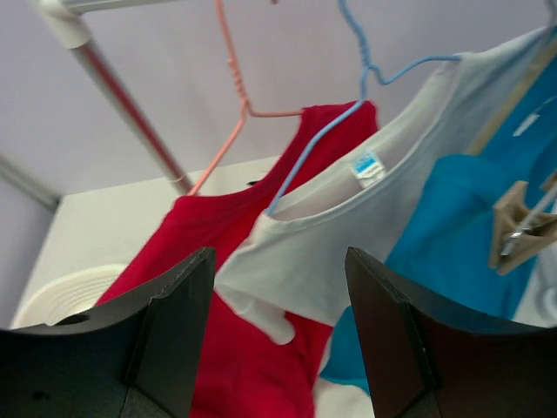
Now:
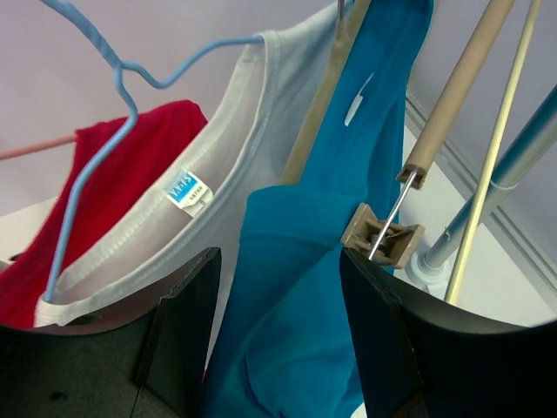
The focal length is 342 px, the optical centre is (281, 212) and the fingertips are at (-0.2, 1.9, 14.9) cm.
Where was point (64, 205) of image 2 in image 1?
[297, 155]
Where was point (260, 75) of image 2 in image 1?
[448, 86]
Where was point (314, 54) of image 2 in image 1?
[497, 75]
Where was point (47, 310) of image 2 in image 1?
[264, 221]
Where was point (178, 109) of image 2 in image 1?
[362, 108]
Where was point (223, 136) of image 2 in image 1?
[403, 130]
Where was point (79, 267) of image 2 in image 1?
[284, 201]
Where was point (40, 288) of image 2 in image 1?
[264, 205]
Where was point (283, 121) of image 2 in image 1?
[454, 128]
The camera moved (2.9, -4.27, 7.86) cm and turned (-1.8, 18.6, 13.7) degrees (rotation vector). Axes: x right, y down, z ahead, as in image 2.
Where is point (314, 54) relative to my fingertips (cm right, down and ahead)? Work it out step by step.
In image 1: (497, 75)
Lens distortion: small, but the shift is too small to rely on once the turn is undone
Depth ≈ 24.3 cm
Right of the camera = (x − centre x) × depth / focal length = (314 − 281) × 24.3 / 342 = 2.3 cm
Down from the camera = (y − centre y) × depth / focal length = (54 − 212) × 24.3 / 342 = -11.2 cm
Offset = (right, down, depth) − fingertips = (2.3, -11.2, 24.3) − (-0.2, 1.9, 14.9) = (2.5, -13.1, 9.4) cm
Between the fingers? no
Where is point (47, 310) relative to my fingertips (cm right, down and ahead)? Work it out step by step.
In image 1: (264, 221)
Lens distortion: small
With the camera's turn undone = (264, 221) rotated by (1.8, -18.6, -13.7) degrees = (149, 229)
Shift in x = 149 − 47 = 102 px
Pixels from centre = 149 − 281 = -132 px
Depth = (focal length × move right − pixels from centre × move ahead) / shift = (342 × 2.9 − (-132) × 7.86) / 102 = (991.8 − (-1037.52)) / 102 = 2029.32 / 102 = 19.9 cm
Right of the camera ≈ -13.9 cm
Down from the camera ≈ 5.8 cm
Offset = (right, down, depth) − fingertips = (-13.9, 5.8, 19.9) − (-0.2, 1.9, 14.9) = (-13.7, 3.9, 5.0) cm
Between the fingers? no
